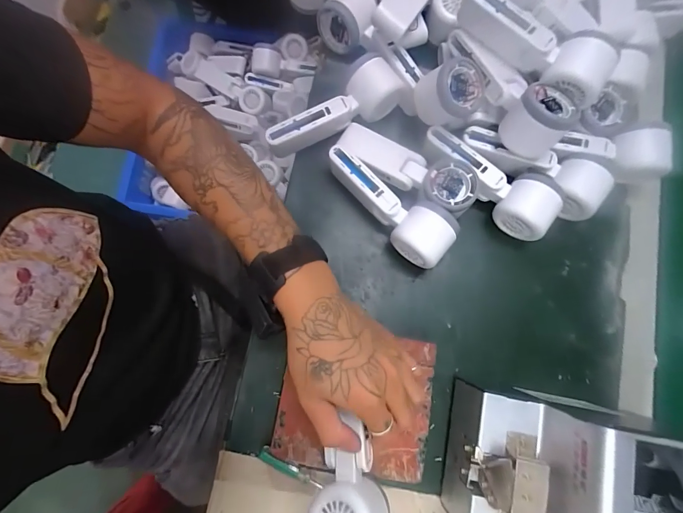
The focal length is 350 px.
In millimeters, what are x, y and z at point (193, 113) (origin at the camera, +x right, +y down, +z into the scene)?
(-132, -127, 315)

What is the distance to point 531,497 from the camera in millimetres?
271

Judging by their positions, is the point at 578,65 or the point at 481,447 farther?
the point at 578,65

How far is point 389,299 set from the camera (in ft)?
1.32

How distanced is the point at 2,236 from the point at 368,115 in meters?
0.35

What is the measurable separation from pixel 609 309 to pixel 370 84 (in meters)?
0.37

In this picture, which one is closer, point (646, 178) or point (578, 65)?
point (578, 65)

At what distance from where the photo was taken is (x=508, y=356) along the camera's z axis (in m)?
0.39

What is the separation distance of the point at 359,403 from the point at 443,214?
0.20 m

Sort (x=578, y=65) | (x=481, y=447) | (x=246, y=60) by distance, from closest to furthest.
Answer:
(x=481, y=447) → (x=578, y=65) → (x=246, y=60)

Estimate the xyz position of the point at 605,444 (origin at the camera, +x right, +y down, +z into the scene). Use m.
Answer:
(0.180, 0.129, 0.241)

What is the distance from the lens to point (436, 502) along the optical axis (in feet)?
1.19

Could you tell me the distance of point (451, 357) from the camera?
38.8cm

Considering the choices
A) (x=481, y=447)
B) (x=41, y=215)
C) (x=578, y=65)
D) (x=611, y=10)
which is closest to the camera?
(x=41, y=215)

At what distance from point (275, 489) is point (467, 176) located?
1.238ft

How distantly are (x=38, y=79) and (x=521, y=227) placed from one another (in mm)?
432

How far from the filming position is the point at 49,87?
236mm

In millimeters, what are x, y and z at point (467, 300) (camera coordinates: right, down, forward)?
(145, 50, 405)

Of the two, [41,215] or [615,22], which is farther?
[615,22]

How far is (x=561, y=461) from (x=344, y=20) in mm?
484

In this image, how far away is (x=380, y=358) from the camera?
28.3 centimetres

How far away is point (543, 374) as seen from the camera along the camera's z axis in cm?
38.5

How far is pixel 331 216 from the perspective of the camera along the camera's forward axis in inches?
16.68
